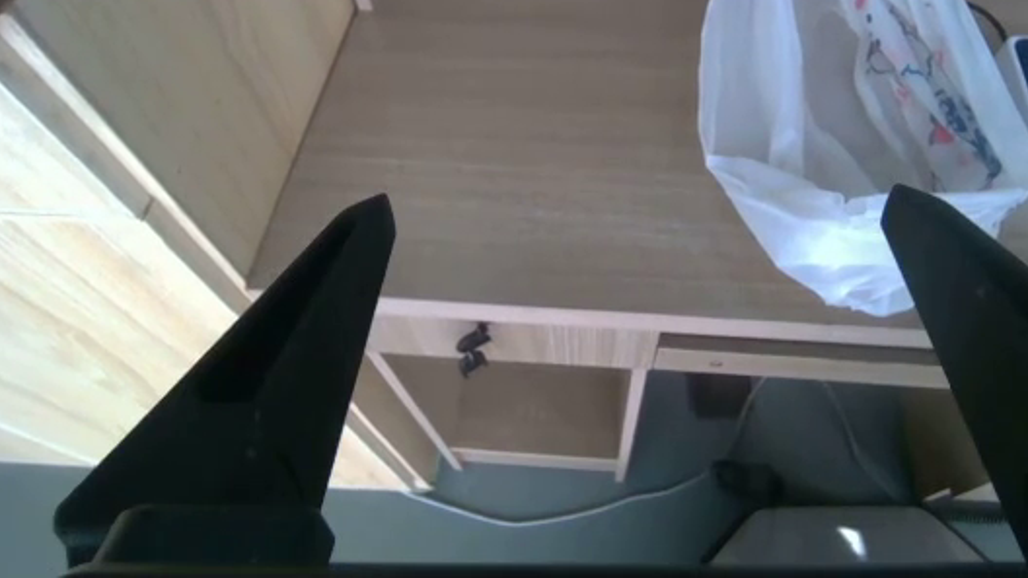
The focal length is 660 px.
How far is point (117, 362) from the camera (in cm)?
57.2
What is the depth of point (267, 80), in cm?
48.7
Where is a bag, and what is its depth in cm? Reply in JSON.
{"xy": [855, 104], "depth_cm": 52.9}
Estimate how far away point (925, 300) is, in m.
0.12
